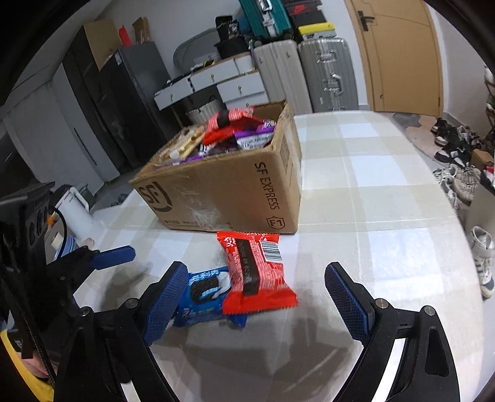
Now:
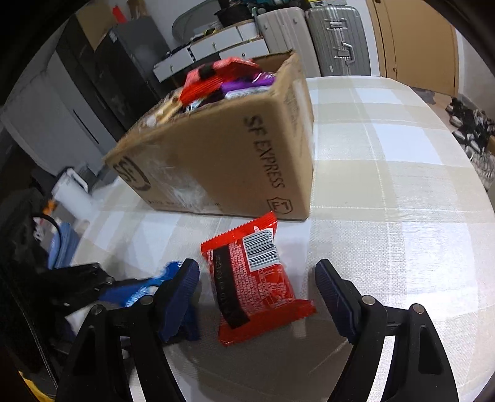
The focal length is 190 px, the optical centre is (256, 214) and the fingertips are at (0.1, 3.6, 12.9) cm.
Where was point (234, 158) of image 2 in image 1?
[245, 188]
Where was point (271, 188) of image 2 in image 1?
[269, 209]
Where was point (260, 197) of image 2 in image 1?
[261, 217]
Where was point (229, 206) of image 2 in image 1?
[237, 224]
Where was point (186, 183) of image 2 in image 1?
[205, 206]
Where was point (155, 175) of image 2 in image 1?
[180, 198]
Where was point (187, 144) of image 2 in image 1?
[211, 177]
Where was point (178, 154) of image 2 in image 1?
[203, 184]
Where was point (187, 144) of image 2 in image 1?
[212, 177]
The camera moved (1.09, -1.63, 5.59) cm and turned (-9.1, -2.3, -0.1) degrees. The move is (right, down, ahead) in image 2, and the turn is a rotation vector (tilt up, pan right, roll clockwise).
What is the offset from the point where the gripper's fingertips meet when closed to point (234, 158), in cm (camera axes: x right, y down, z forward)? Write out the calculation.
In image 1: (245, 188)
Lens distortion: too large to triangulate
Depth ≈ 11.7 cm
Right of the camera ≈ -1.4 cm
Down from the camera ≈ -3.6 cm
From the fingertips = (right, down, depth) - fingertips = (-1.4, -3.6, 11.7) - (0.1, 3.6, 12.9) = (-1.5, -7.2, -1.2) cm
Would the fingertips close on that exact spot? no
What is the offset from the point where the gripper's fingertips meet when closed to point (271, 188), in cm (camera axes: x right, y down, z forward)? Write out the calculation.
In image 1: (269, 209)
Lens distortion: too large to triangulate
Depth ≈ 13.3 cm
Right of the camera = (x - centre x) × depth / focal length = (271 - 256) × 13.3 / 190 = 1.1 cm
Down from the camera = (y - centre y) × depth / focal length = (188 - 214) × 13.3 / 190 = -1.8 cm
From the fingertips = (right, down, depth) - fingertips = (1.1, -1.8, 13.3) - (0.1, 3.6, 12.9) = (1.0, -5.4, 0.4) cm
Would the fingertips close on that exact spot? no
